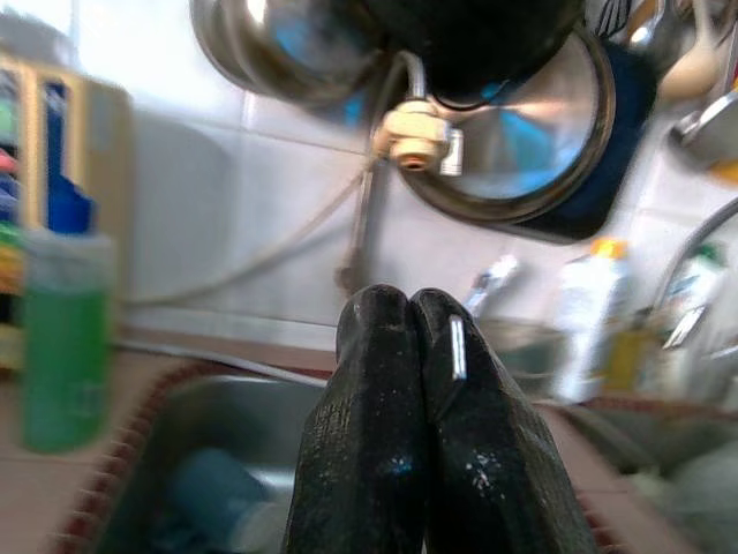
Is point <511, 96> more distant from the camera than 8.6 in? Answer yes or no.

Yes.

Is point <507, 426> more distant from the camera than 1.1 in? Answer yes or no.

Yes.

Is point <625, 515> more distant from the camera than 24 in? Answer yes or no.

No.

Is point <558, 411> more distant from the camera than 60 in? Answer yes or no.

No.

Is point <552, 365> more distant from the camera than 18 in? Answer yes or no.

Yes.

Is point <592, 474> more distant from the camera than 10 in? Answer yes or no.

Yes.

